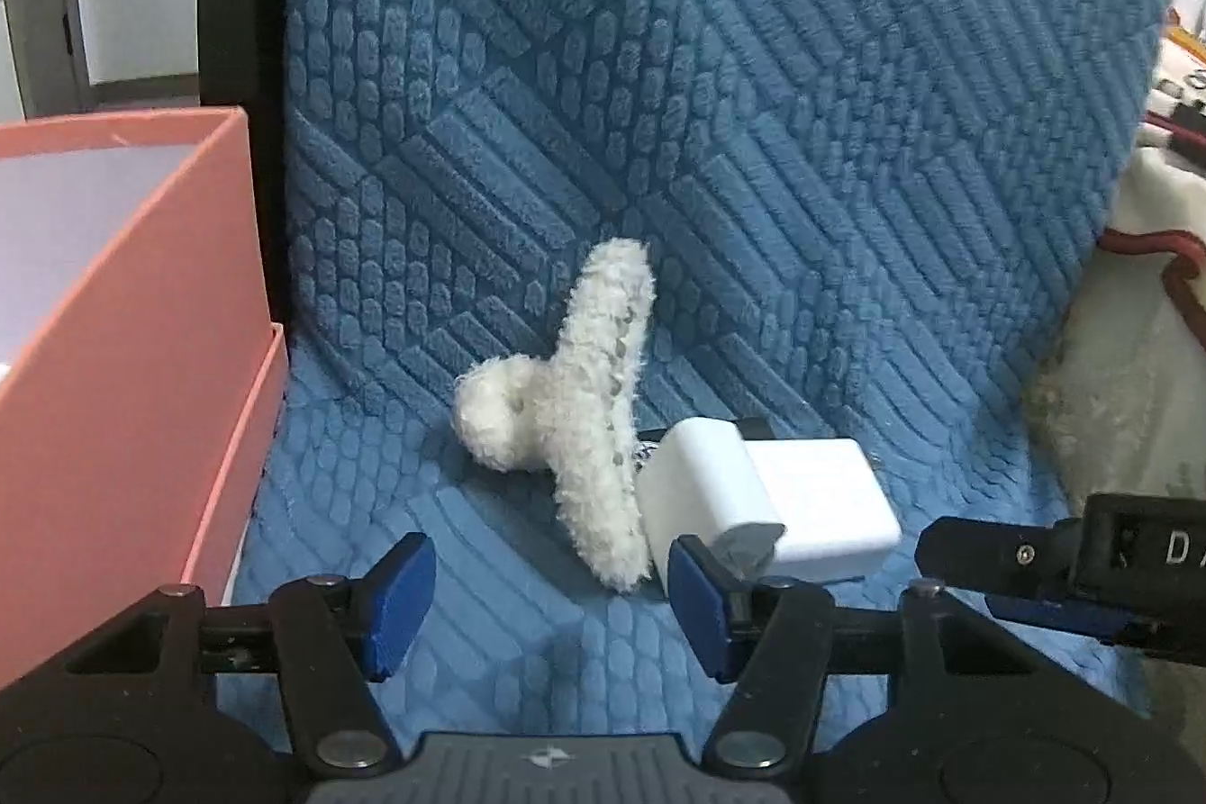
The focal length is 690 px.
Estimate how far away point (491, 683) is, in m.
0.180
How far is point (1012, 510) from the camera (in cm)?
24.8
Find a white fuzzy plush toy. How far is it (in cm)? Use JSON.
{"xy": [561, 413], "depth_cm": 20.5}
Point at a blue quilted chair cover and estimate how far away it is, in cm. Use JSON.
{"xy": [847, 67], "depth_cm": 20.0}
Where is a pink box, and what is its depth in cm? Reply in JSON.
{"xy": [60, 365], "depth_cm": 10.5}
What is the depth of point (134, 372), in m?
0.136
